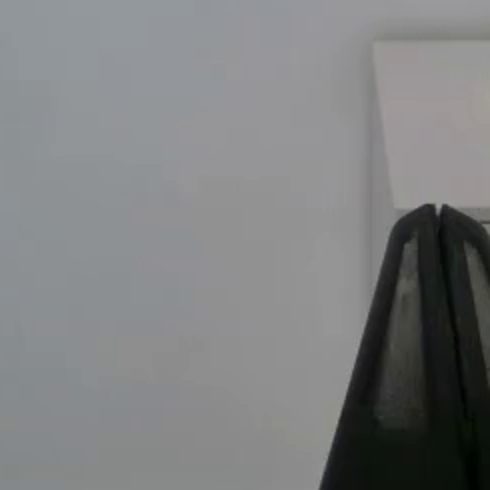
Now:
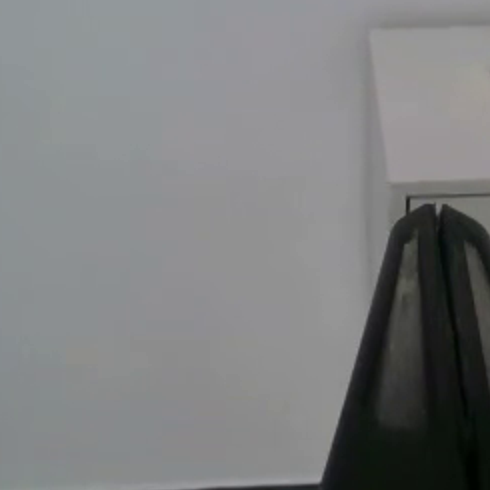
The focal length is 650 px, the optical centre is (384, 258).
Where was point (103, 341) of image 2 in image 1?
[95, 354]
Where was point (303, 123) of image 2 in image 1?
[303, 136]
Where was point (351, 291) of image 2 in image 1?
[350, 307]
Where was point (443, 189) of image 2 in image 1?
hidden
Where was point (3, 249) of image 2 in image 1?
out of view
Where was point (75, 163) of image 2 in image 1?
[68, 174]
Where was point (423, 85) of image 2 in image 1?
[429, 102]
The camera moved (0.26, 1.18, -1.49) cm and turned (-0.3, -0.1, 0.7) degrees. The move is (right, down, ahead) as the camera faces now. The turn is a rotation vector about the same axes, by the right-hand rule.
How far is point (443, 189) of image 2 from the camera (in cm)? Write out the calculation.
In image 1: hidden, so can't triangulate
Depth ≈ 29.6 cm
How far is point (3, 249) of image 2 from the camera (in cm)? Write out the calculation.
In image 1: out of view, so can't triangulate
Depth ≈ 55.8 cm
